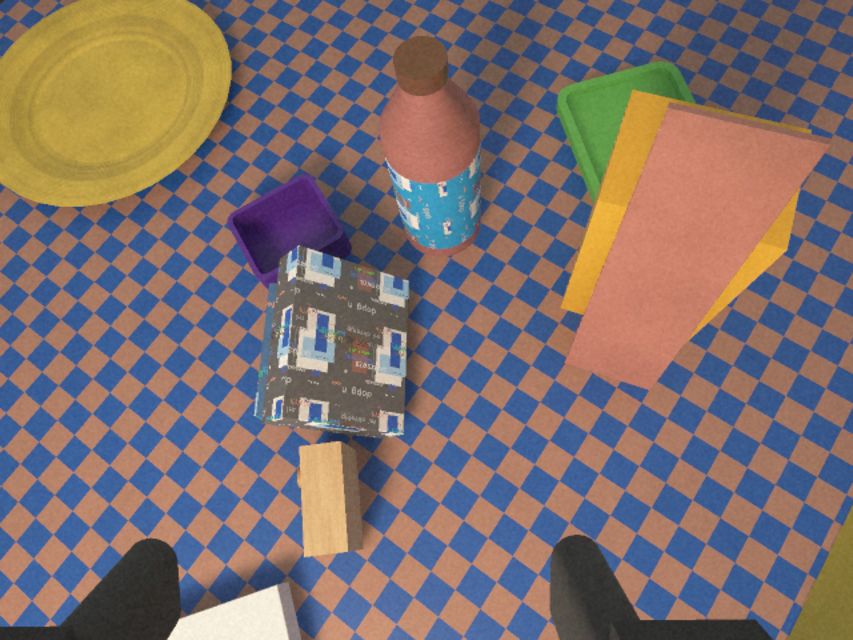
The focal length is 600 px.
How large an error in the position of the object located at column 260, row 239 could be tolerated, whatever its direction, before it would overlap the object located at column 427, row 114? 46 mm
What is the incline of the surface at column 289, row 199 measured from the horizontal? 89 deg
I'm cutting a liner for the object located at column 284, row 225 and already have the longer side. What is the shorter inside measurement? 61 mm
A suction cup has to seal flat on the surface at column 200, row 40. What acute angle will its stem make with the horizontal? 80 deg
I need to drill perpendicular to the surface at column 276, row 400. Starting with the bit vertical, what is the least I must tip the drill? 46 deg
